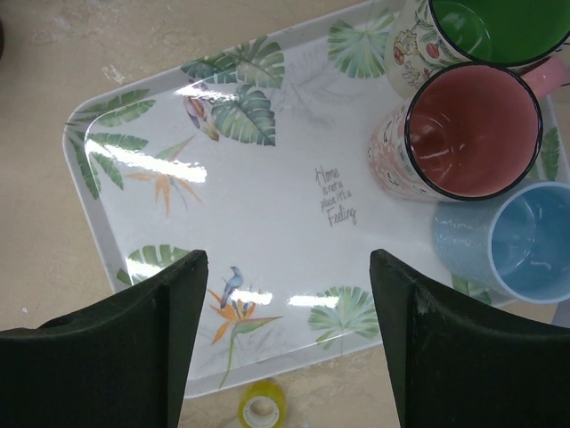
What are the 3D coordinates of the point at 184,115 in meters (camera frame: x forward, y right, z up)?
(0.338, -0.103, 0.100)

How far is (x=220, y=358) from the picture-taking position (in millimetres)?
355

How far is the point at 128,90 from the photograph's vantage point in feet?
1.07

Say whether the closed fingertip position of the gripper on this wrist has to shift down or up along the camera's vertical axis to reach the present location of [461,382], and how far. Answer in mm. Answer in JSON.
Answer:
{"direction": "down", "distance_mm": 18}

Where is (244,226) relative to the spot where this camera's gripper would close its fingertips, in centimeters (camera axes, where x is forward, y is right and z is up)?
(19.3, -4.4, 0.9)

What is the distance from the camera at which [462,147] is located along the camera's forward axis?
0.992 feet

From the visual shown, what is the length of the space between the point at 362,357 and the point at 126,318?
32.2 centimetres

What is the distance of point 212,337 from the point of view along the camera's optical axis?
0.35 meters

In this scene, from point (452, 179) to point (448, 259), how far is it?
7.2cm

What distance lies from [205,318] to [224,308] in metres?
0.02

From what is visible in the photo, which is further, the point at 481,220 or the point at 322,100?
the point at 322,100

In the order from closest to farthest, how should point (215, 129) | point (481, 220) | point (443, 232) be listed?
1. point (481, 220)
2. point (443, 232)
3. point (215, 129)

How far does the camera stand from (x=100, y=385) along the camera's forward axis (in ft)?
0.22

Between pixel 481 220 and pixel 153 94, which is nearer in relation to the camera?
pixel 481 220

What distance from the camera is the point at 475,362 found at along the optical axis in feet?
0.21

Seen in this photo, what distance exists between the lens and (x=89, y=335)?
0.06 m

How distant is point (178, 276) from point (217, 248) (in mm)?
236

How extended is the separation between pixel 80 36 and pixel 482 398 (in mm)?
424

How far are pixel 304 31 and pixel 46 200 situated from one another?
0.30 meters

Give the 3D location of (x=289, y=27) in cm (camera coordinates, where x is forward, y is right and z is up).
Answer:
(33.4, -0.1, 18.4)

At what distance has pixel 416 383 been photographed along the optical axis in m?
0.10

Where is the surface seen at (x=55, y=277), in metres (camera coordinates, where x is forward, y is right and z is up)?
(0.359, -0.244, -0.061)

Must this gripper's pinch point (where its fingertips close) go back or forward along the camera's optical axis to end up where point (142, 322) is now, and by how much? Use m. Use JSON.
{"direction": "back", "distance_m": 0.064}

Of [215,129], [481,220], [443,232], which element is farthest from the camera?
[215,129]

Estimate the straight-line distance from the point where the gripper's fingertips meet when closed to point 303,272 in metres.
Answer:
0.20

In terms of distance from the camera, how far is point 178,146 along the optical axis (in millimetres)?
340

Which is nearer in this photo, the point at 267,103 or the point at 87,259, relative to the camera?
the point at 267,103
